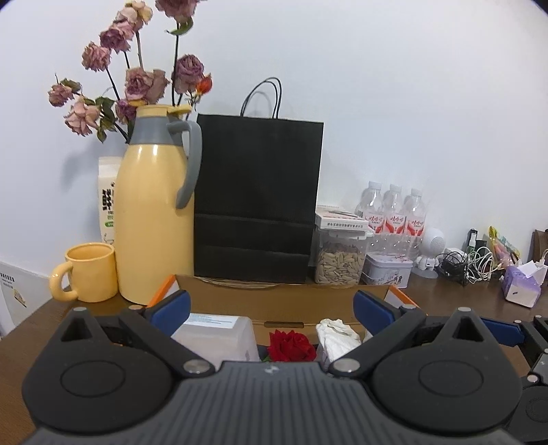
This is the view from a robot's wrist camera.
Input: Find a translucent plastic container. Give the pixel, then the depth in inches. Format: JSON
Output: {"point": [218, 330], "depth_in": 7.9}
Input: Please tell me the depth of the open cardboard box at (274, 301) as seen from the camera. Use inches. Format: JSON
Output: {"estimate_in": 14.0}
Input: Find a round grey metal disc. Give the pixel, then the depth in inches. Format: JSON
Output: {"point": null, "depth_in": null}
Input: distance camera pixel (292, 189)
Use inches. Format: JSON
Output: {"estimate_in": 19.3}
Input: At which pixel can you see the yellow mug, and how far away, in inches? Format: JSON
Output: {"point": [89, 272], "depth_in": 12.9}
